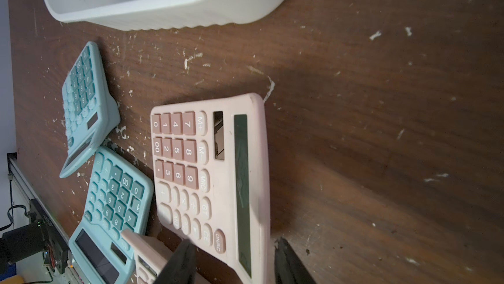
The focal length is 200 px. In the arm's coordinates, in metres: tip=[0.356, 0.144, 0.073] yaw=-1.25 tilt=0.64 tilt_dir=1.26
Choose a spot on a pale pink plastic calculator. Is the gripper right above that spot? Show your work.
Pale pink plastic calculator: at (208, 136)
Spot straight below the gripper: (254, 229)
Gap right in the image ≈ -0.046 m
Gap up in the image ≈ 0.048 m
Image right, in the arm's axes = (cos(yaw), sin(yaw)) = (cos(-1.25), sin(-1.25)) = (0.315, -0.949)
Image up, in the arm's axes = (-sin(yaw), cos(yaw)) = (0.949, 0.315)
Move = gap right × image right + gap up × image up = -0.046 × (0.315, -0.949) + 0.048 × (0.949, 0.315) = (0.031, 0.059) m
Target = tip + move = (0.356, 0.144) + (0.031, 0.059) = (0.387, 0.203) m
Distance to move = √(0.031² + 0.059²) = 0.067 m
Lined up (within 0.02 m)? 0.067 ≥ 0.02, so no
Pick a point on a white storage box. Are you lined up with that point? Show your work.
White storage box: at (135, 5)
Spot straight below the gripper: (254, 229)
Gap right in the image ≈ -0.065 m
Gap up in the image ≈ 0.121 m
Image right, in the arm's axes = (cos(yaw), sin(yaw)) = (cos(-1.25), sin(-1.25)) = (0.315, -0.949)
Image up, in the arm's axes = (-sin(yaw), cos(yaw)) = (0.949, 0.315)
Move = gap right × image right + gap up × image up = -0.065 × (0.315, -0.949) + 0.121 × (0.949, 0.315) = (0.094, 0.100) m
Target = tip + move = (0.356, 0.144) + (0.094, 0.100) = (0.450, 0.244) m
Distance to move = √(0.094² + 0.100²) = 0.137 m
Lined up (within 0.02 m)? 0.137 ≥ 0.02, so no
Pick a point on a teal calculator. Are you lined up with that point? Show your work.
Teal calculator: at (92, 117)
Spot straight below the gripper: (254, 229)
Gap right in the image ≈ -0.227 m
Gap up in the image ≈ 0.061 m
Image right, in the arm's axes = (cos(yaw), sin(yaw)) = (cos(-1.25), sin(-1.25)) = (0.315, -0.949)
Image up, in the arm's axes = (-sin(yaw), cos(yaw)) = (0.949, 0.315)
Move = gap right × image right + gap up × image up = -0.227 × (0.315, -0.949) + 0.061 × (0.949, 0.315) = (-0.014, 0.235) m
Target = tip + move = (0.356, 0.144) + (-0.014, 0.235) = (0.342, 0.379) m
Distance to move = √((-0.014)² + 0.235²) = 0.235 m
Lined up (within 0.02 m)? 0.235 ≥ 0.02, so no
